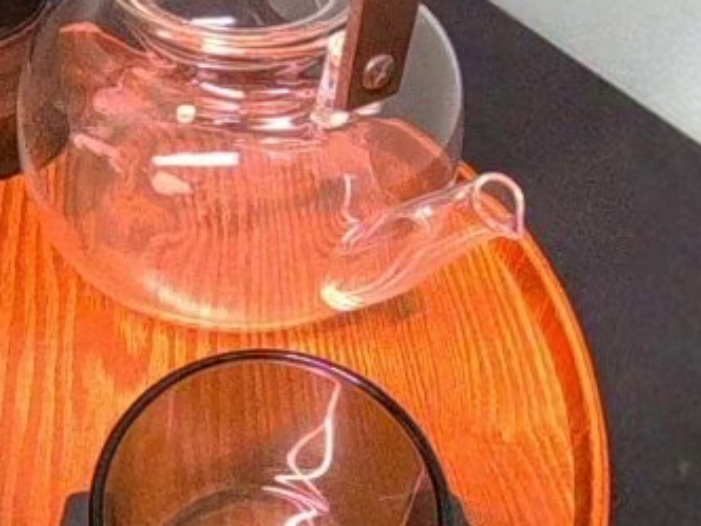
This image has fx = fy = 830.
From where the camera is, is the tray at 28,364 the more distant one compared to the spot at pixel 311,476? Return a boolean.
True
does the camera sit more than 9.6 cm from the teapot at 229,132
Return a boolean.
True
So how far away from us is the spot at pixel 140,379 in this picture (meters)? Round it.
0.25 m.
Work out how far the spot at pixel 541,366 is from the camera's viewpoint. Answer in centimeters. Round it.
27 cm.
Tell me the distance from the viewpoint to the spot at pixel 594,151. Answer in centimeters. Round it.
36 cm.
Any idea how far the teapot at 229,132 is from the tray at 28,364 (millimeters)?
96 mm.
